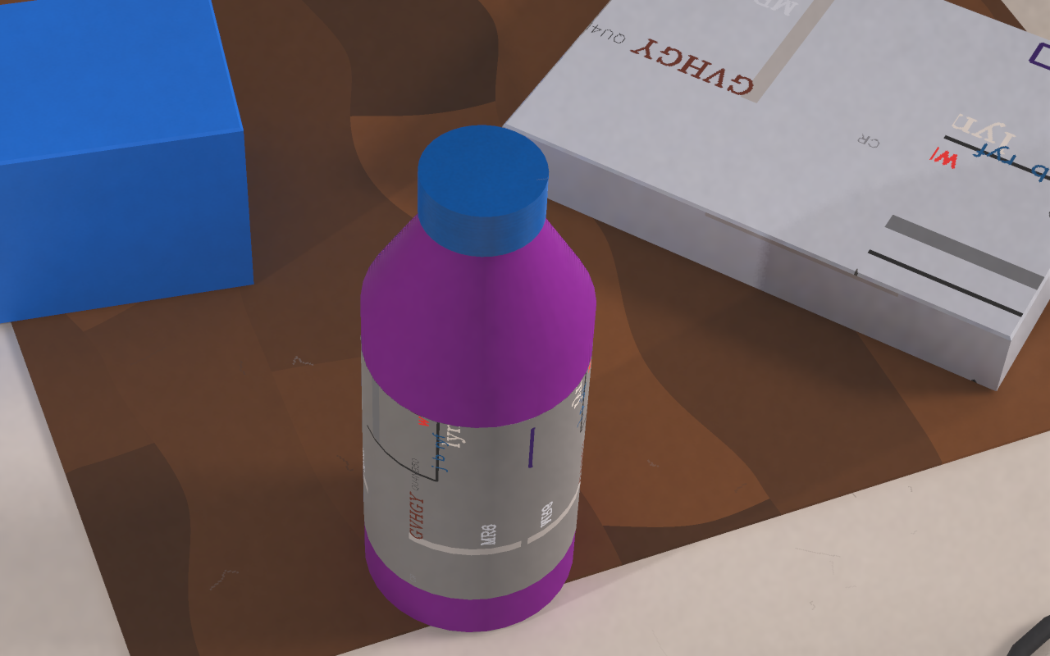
please estimate depth for the bottle located at x=475, y=390
In cm, please. No need to be exact.

The bottle located at x=475, y=390 appears at a camera distance of 56 cm.

What's the distance to the point at x=520, y=113 from the camera position, in cm? No need to be exact.

The z-distance from the camera to the point at x=520, y=113 is 73 cm.

If you measured straight from the point at x=381, y=644 to the point at x=376, y=161 with a ruler, what would you get, in cm? No need to be exact.

The estimated distance from the point at x=376, y=161 to the point at x=381, y=644 is 18 cm.

What's the difference between how far the point at x=935, y=126 is and how far the point at x=500, y=523 is from the camera, in cm? No need to be exact.

The difference in camera distance, the point at x=935, y=126 minus the point at x=500, y=523, is 14 cm.

How far from the point at x=857, y=41 is the bottle located at x=475, y=390, in cm? No need to be exact.

The distance from the bottle located at x=475, y=390 to the point at x=857, y=41 is 26 cm.

